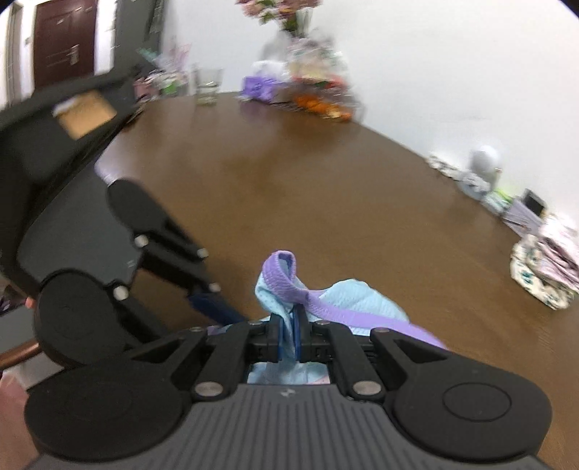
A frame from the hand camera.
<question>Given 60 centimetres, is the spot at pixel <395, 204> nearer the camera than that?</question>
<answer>Yes</answer>
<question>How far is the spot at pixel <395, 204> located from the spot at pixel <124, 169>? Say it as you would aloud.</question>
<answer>Forty-two centimetres</answer>
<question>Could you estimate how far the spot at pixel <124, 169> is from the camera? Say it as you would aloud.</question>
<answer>Thirty-five centimetres</answer>
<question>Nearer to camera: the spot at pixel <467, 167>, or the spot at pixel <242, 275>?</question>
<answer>The spot at pixel <242, 275></answer>
